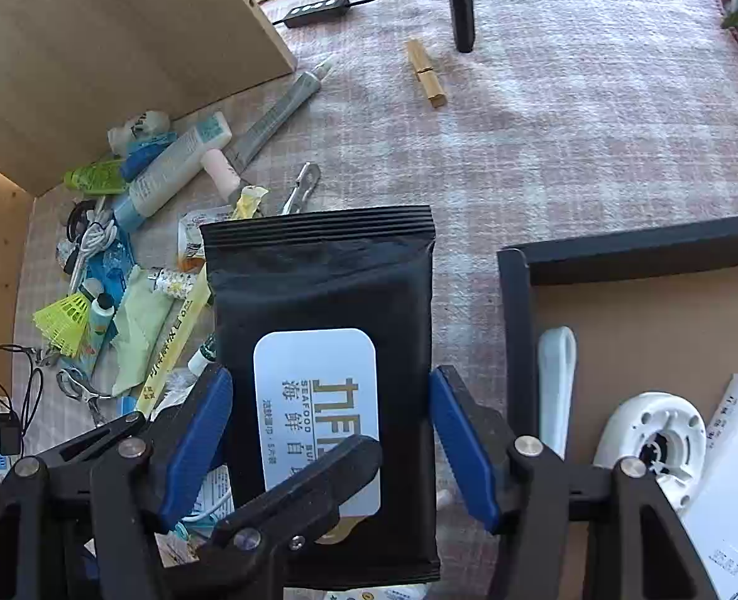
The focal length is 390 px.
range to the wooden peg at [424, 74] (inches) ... 9
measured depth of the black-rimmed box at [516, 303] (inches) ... 6
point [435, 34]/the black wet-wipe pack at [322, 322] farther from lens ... point [435, 34]
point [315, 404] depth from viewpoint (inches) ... 5
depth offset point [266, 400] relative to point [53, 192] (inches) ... -13
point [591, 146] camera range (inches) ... 8
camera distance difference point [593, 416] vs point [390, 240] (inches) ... 2
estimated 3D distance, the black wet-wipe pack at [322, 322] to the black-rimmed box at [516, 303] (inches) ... 3
